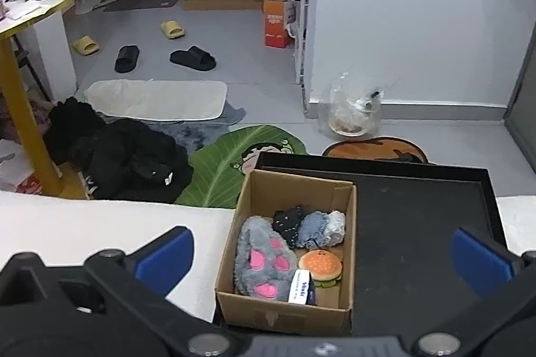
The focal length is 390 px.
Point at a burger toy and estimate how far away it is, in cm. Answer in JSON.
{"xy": [325, 268], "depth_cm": 49.9}
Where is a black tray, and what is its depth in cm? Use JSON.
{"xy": [413, 207], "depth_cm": 63.9}
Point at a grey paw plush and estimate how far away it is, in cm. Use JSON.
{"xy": [266, 264], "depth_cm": 45.5}
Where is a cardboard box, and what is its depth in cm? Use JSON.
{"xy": [275, 3], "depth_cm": 191.9}
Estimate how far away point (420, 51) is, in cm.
146.7
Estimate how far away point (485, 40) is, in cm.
144.9
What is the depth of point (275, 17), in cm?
195.4
